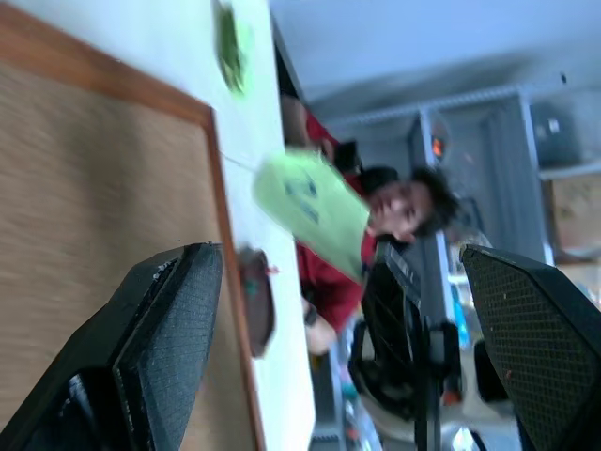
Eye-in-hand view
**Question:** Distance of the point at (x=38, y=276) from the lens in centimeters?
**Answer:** I'd estimate 11.9 centimetres.

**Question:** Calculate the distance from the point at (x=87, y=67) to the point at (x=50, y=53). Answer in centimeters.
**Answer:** It's about 2.0 centimetres.

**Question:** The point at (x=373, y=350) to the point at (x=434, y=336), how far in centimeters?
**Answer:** roughly 3.6 centimetres

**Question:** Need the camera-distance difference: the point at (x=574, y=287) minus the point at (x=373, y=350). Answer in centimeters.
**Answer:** Approximately -14.9 centimetres.

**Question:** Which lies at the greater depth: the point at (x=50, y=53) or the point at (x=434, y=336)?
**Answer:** The point at (x=434, y=336), by depth.

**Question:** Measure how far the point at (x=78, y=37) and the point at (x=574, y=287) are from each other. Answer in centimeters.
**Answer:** Just about 19.3 centimetres.

